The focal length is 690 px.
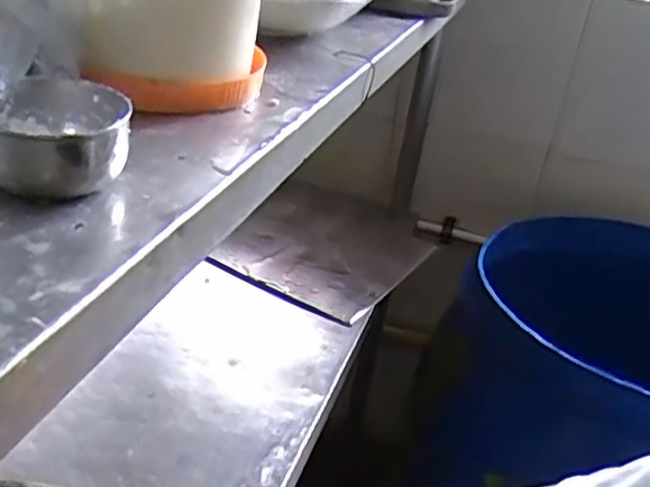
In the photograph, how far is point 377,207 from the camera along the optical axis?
1397 millimetres

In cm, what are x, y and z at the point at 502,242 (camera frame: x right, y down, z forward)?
(27.2, -0.1, 108.3)

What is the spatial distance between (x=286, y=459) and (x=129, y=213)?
544 mm

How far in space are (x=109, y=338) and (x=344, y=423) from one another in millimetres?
1455

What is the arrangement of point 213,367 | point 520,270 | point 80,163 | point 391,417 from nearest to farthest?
point 80,163
point 213,367
point 520,270
point 391,417

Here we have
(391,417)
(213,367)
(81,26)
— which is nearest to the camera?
(81,26)

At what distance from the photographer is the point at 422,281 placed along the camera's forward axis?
1496mm

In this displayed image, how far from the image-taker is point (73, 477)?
29.28 inches

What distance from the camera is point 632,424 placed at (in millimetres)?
788

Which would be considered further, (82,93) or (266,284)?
(266,284)

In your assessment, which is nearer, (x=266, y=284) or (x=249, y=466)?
(x=249, y=466)

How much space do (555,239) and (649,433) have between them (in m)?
0.378

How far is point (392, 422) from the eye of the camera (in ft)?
5.395

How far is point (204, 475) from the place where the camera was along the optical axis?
0.768 metres

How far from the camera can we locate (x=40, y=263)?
0.262 metres

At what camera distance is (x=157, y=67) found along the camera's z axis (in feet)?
1.303

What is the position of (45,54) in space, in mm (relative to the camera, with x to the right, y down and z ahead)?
(-152, -103, 369)

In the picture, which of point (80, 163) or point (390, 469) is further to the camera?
point (390, 469)

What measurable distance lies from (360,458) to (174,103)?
4.891ft

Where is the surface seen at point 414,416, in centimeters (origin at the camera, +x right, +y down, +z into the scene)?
(20.7, 40.2, 161.9)

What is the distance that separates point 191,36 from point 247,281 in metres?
0.717

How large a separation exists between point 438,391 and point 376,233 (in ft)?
1.283

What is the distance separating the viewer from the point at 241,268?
3.669 ft
